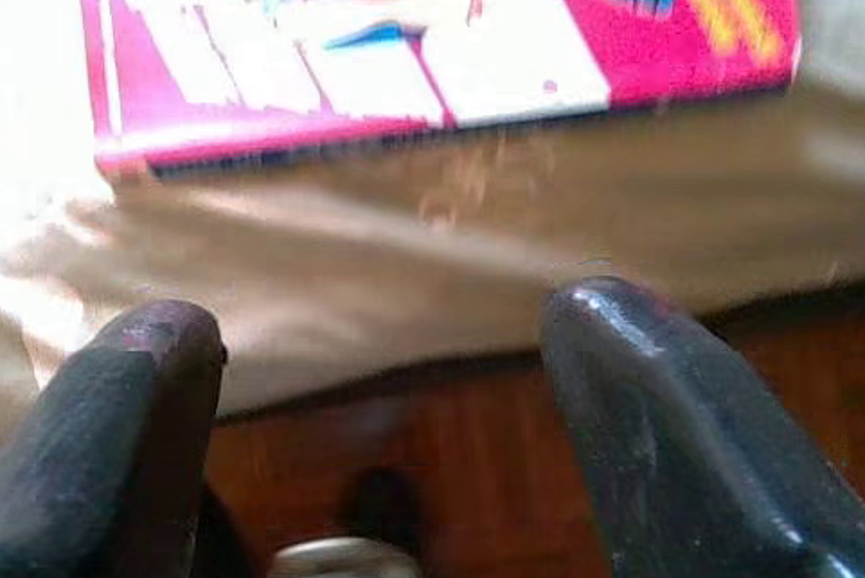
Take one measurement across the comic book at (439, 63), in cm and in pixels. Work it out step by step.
True span ≈ 23.3 cm
Edges: (89, 63), (795, 63)
Apparent span = 795 - 89 = 706 px
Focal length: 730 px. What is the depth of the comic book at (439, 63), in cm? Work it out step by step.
Distance from the camera = focal length × true span / apparent span = 730 × 23.3 / 706 = 24.1 cm
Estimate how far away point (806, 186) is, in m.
0.26
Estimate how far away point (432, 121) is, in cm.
23.6
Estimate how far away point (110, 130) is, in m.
0.25
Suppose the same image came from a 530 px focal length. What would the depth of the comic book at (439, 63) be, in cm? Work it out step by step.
Distance from the camera = focal length × true span / apparent span = 530 × 23.3 / 706 = 17.5 cm
